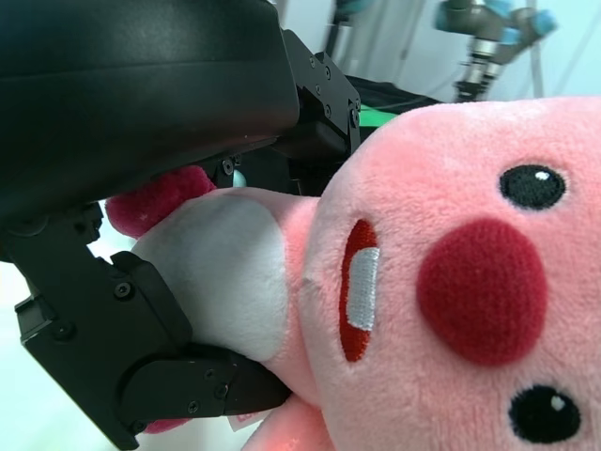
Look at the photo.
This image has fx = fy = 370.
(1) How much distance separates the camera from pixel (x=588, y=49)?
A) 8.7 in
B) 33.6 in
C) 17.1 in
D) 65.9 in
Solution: D
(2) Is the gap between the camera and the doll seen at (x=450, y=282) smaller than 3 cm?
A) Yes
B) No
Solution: B
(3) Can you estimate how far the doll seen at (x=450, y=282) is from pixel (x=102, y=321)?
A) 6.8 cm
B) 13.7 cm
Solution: A
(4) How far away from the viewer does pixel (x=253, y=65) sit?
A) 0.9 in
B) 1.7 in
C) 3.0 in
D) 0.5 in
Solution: C
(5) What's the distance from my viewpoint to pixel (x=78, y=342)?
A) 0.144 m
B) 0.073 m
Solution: B
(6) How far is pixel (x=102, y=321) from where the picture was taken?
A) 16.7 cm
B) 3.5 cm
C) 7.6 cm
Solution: C
